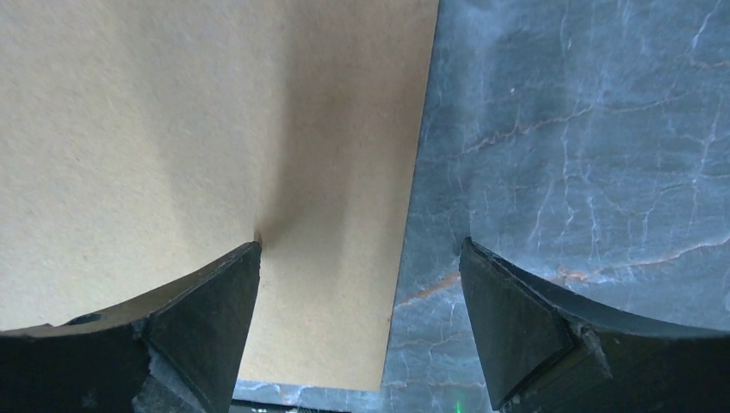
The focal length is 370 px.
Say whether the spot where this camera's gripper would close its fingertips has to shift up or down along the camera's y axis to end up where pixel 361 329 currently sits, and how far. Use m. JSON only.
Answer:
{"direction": "down", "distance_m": 0.041}

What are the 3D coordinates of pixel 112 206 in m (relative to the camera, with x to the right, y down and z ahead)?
(-0.100, 0.000, 0.147)

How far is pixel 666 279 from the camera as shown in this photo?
0.155 metres

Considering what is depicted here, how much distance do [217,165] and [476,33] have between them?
9.8cm

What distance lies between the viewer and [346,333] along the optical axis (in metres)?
0.180

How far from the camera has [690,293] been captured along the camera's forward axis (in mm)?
159

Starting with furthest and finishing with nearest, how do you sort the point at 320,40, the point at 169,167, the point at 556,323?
1. the point at 169,167
2. the point at 320,40
3. the point at 556,323

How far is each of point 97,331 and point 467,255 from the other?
112 mm

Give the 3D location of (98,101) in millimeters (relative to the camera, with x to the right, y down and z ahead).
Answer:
(-90, -36, 125)

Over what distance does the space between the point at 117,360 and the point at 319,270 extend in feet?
0.330

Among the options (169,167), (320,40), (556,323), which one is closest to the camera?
(556,323)

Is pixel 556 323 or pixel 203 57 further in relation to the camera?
pixel 203 57

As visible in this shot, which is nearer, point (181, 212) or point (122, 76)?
point (122, 76)

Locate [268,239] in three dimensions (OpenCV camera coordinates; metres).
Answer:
(-0.039, 0.013, 0.153)

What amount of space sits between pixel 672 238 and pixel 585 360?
11.5cm

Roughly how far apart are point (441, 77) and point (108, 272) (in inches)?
6.41

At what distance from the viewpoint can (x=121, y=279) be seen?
0.549ft

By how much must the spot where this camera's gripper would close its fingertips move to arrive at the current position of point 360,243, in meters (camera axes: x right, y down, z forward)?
(0.000, -0.002, 0.002)

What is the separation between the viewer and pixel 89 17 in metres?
0.112

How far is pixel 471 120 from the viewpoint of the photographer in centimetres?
12.4

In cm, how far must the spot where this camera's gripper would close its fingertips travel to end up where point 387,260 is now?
1.4

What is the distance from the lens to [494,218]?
0.144 metres

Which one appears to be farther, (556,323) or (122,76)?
(122,76)

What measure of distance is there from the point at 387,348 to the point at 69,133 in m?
0.161

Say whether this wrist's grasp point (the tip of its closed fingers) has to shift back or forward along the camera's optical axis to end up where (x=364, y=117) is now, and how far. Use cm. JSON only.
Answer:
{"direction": "back", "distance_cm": 2.4}

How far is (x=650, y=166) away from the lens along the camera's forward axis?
130 millimetres

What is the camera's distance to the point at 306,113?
125 millimetres
